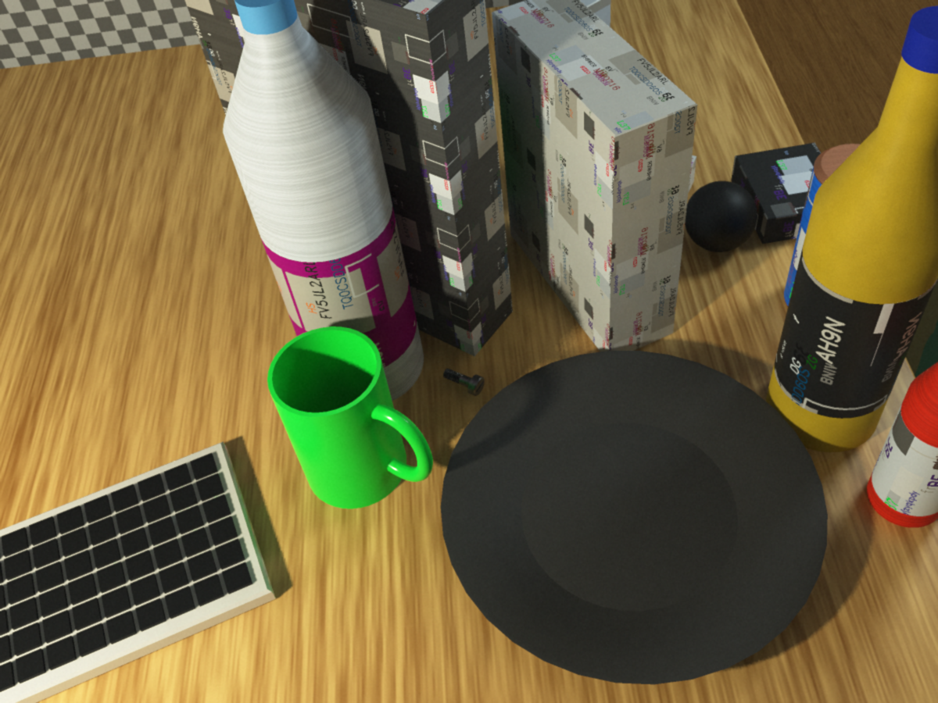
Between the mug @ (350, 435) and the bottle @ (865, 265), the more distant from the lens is the mug.
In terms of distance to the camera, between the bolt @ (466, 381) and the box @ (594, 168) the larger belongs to the bolt.
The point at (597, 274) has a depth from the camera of 66 cm.
